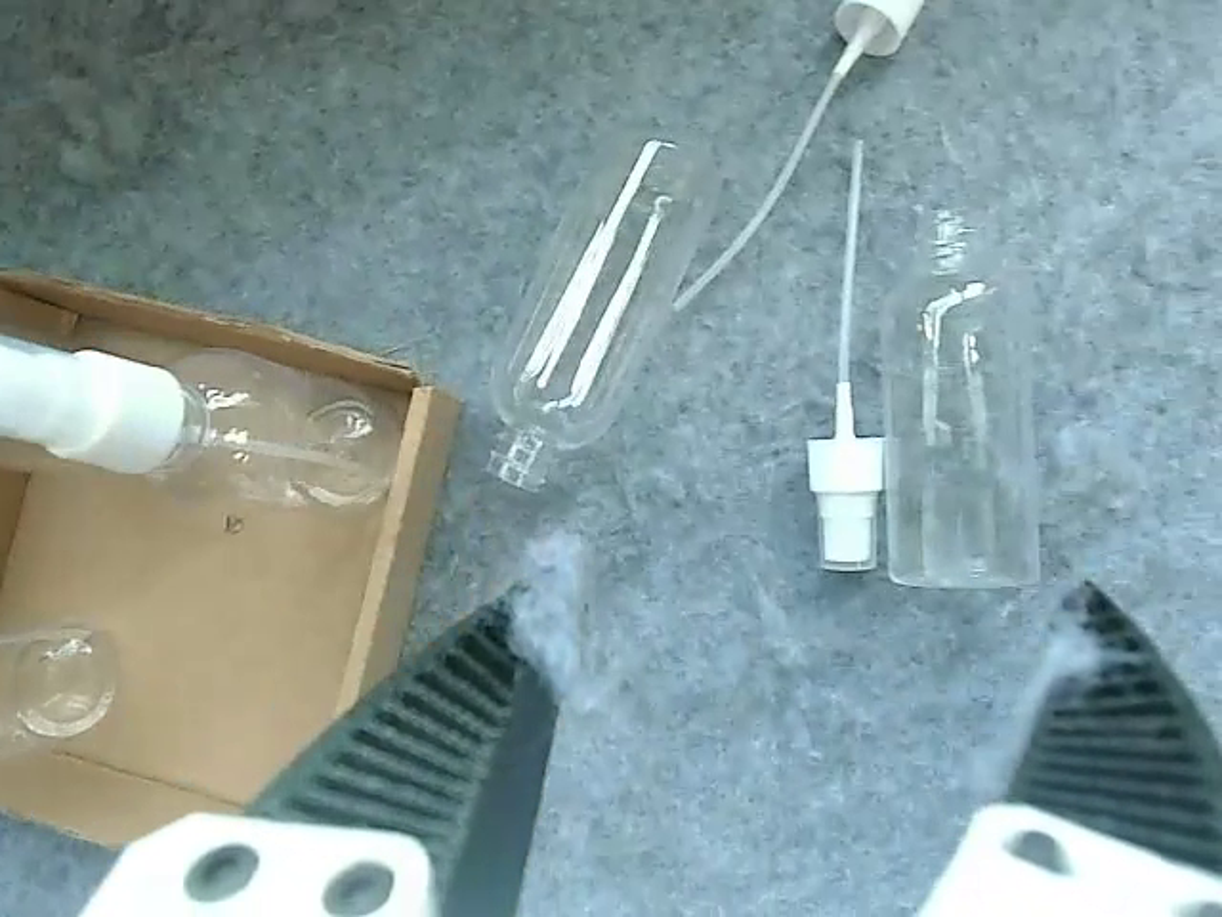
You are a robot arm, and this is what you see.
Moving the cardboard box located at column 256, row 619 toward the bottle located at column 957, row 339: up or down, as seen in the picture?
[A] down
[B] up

B

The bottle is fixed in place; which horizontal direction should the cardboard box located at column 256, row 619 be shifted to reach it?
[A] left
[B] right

B

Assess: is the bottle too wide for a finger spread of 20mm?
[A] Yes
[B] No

A

